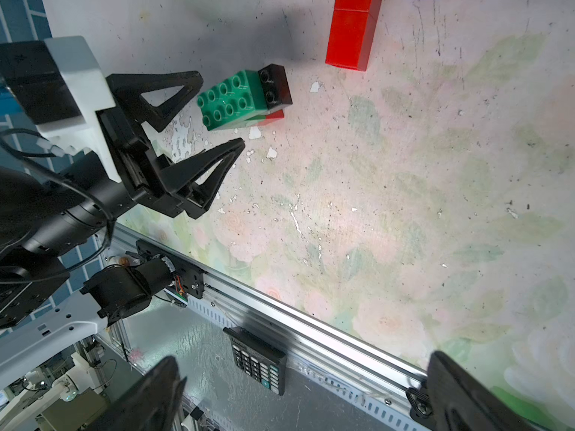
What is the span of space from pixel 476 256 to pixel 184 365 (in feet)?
2.405

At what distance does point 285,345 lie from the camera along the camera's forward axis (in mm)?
452

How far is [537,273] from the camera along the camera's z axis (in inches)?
9.10

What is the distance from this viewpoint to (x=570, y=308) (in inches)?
8.88

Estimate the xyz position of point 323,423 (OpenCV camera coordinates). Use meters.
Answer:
(0.068, 0.363, 0.467)

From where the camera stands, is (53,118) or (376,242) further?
(376,242)

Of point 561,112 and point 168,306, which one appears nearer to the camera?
point 561,112

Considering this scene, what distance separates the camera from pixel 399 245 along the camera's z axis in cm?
29.2

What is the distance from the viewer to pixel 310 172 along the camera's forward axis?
0.322 meters

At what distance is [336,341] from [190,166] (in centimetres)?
31.8

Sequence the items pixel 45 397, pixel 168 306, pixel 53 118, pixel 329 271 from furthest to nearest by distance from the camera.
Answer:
pixel 45 397
pixel 168 306
pixel 329 271
pixel 53 118

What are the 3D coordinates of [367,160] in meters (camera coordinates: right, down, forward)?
(0.090, -0.057, 0.281)

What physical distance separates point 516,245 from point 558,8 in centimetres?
17.7

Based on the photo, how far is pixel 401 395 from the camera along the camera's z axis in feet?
1.170

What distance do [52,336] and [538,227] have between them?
1.948 ft

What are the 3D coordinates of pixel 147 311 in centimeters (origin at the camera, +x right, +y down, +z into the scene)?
(-37.9, 24.5, 70.5)

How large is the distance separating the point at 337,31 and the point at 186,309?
58.3cm

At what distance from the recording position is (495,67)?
0.204m

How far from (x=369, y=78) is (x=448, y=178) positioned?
122mm

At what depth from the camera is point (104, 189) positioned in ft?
0.766

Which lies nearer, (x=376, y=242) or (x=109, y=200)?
(x=109, y=200)

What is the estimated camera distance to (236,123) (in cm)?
25.4

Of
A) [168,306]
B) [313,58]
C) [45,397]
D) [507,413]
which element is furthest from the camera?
[45,397]
